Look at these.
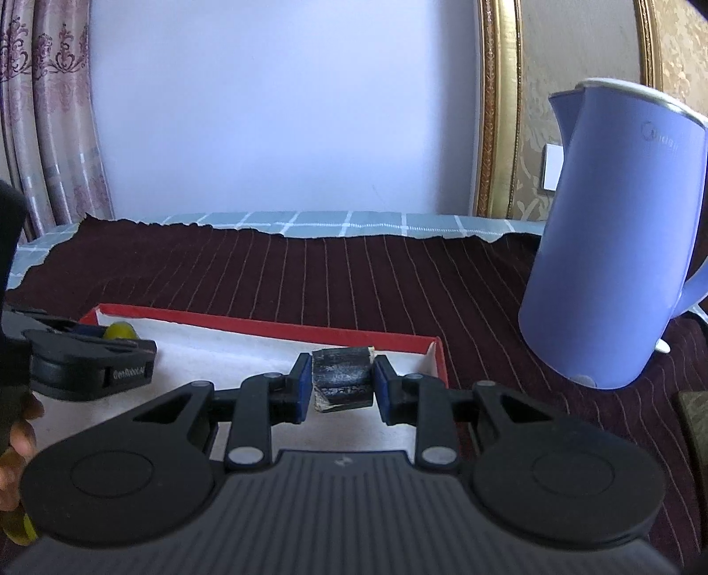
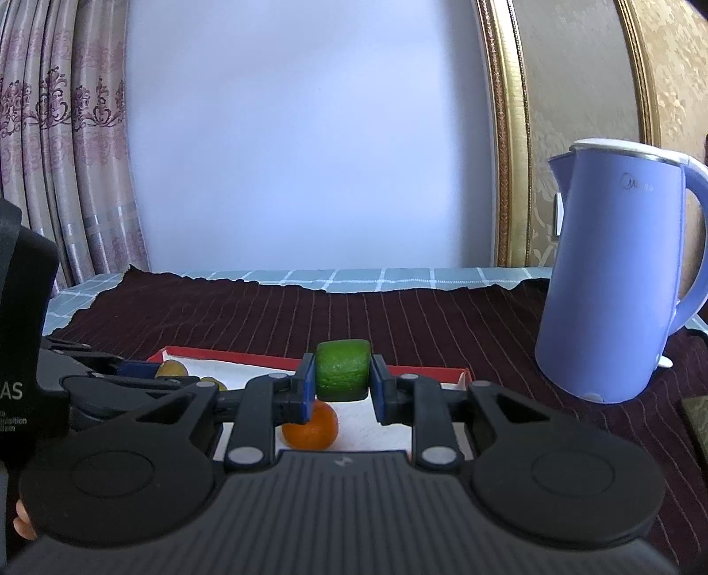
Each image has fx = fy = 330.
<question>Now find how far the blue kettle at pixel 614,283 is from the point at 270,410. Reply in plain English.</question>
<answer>In the real scene, the point at 270,410 and the blue kettle at pixel 614,283 are separated by 26.9 centimeters, point to point.</answer>
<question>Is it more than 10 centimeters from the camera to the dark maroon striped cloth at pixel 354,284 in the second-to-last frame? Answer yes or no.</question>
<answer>yes</answer>
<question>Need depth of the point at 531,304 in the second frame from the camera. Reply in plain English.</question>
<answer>Measured from the camera, the point at 531,304 in the second frame is 40.4 centimeters away.</answer>
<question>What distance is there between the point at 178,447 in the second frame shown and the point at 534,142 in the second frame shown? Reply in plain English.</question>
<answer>As the crow flies, the point at 178,447 in the second frame shown to the point at 534,142 in the second frame shown is 69.5 centimeters.</answer>
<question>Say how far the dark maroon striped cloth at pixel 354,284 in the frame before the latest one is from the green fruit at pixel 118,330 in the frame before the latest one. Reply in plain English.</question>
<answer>The estimated distance from the green fruit at pixel 118,330 in the frame before the latest one to the dark maroon striped cloth at pixel 354,284 in the frame before the latest one is 22.9 centimeters.</answer>
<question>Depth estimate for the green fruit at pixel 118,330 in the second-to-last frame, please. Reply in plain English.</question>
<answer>Seen from the camera, the green fruit at pixel 118,330 in the second-to-last frame lies at a depth of 19.2 centimeters.</answer>
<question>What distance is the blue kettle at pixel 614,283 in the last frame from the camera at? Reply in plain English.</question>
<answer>The blue kettle at pixel 614,283 in the last frame is at a depth of 19.8 centimeters.</answer>
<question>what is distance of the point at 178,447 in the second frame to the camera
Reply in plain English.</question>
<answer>The point at 178,447 in the second frame sits 5.4 centimeters from the camera.</answer>
